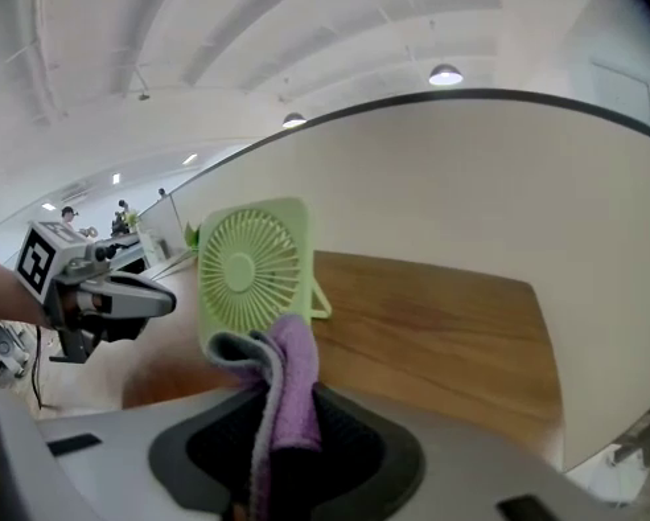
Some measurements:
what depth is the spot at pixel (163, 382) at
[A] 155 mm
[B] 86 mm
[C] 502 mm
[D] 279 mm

[A]

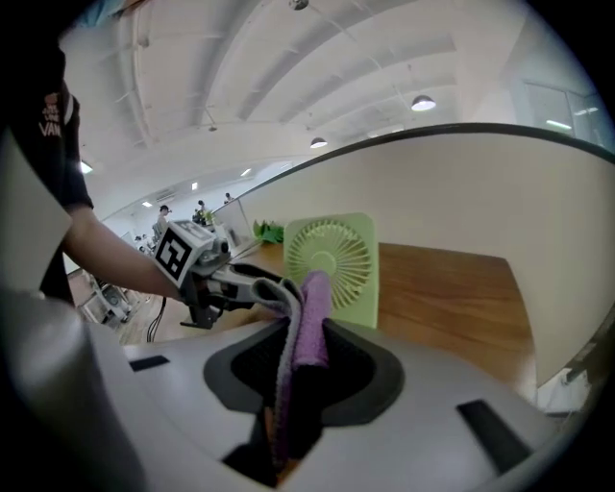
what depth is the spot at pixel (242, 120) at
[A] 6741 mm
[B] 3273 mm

[B]

